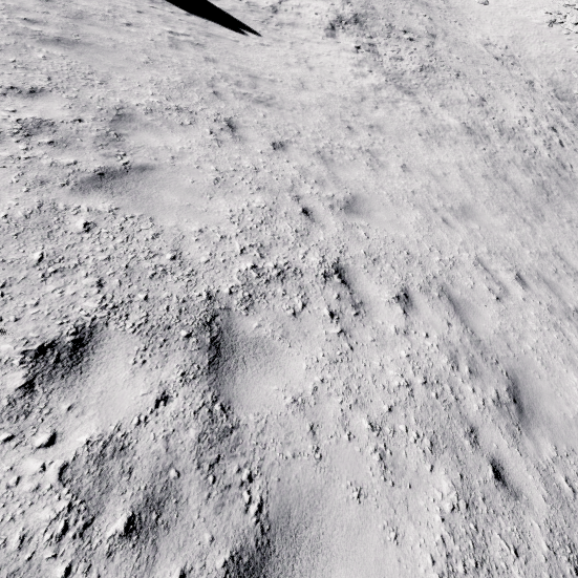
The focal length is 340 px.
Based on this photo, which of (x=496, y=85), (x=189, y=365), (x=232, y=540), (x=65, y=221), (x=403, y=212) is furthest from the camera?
(x=496, y=85)

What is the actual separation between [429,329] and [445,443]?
1665 mm

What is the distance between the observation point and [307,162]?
278 inches

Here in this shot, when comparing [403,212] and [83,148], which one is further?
[403,212]

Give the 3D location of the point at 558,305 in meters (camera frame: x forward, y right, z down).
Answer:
(7.17, 5.82, 0.38)

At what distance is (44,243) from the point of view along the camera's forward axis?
301 cm

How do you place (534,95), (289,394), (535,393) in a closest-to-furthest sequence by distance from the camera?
(289,394), (535,393), (534,95)

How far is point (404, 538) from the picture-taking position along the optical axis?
2.46m

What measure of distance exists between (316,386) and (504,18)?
51.1 metres

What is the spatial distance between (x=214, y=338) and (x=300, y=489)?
4.68ft

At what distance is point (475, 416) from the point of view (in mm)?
3762

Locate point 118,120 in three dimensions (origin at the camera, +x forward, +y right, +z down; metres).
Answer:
(5.11, -2.52, -2.48)

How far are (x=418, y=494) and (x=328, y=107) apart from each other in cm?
1064

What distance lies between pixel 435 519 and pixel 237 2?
18.9m

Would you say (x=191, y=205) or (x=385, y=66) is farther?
(x=385, y=66)

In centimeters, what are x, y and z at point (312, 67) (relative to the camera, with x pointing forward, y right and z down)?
(1297, 87, -825)

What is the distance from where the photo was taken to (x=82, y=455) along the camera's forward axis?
2036mm

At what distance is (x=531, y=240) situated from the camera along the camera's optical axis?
9.26 metres

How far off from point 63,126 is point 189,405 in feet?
13.5

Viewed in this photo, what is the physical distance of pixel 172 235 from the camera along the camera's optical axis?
12.4 feet

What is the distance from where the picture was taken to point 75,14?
7404 millimetres

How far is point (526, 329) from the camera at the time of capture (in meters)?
5.87
